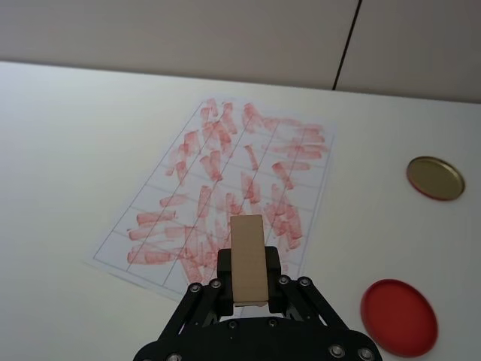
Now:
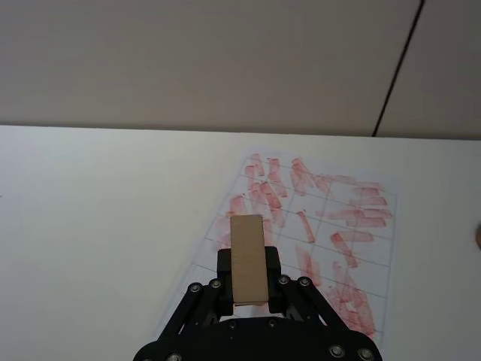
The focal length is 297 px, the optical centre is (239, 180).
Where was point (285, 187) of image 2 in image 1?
[235, 126]
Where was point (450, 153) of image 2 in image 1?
[385, 104]
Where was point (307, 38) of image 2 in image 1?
out of view
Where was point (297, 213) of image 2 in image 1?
[245, 147]
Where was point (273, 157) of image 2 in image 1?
[227, 101]
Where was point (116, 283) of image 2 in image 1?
[72, 199]
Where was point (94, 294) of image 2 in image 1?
[50, 208]
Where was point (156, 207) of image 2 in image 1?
[114, 140]
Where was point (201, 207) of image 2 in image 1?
[157, 140]
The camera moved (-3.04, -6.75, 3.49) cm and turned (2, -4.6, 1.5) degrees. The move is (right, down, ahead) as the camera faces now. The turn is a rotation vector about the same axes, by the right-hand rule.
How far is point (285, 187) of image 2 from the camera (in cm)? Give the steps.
In image 1: (235, 126)
Lens distortion: small
Without the rotation = (235, 126) rotated by (-2, 4.6, -1.5) degrees = (258, 136)
Disparity in y = 136 - 187 = -51 px
Pixels from centre = 136 - 180 = -44 px
Depth = (focal length * move down - pixels from centre * move ahead) / disparity = (297 * (-6.75) - (-44) * 3.49) / (-51) = (-2004.75 - (-153.56)) / (-51) = -1851.19 / (-51) = 36.3 cm
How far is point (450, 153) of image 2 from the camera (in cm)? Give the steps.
In image 1: (385, 104)
Lens distortion: small
Without the rotation = (385, 104) rotated by (-2, 4.6, -1.5) degrees = (412, 108)
Disparity in y = 108 - 153 = -45 px
Pixels from centre = 108 - 180 = -72 px
Depth = (focal length * move down - pixels from centre * move ahead) / disparity = (297 * (-6.75) - (-72) * 3.49) / (-45) = (-2004.75 - (-251.28)) / (-45) = -1753.47 / (-45) = 39.0 cm
